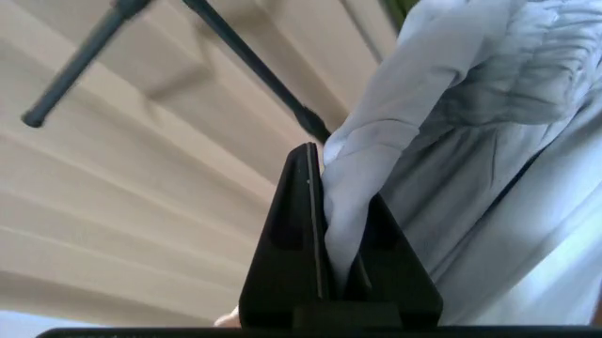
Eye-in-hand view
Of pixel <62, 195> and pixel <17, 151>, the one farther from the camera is pixel <62, 195>.
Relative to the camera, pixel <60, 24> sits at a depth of 0.504 m.
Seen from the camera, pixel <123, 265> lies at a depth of 1.034 m.
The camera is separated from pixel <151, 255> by 1.036 m.
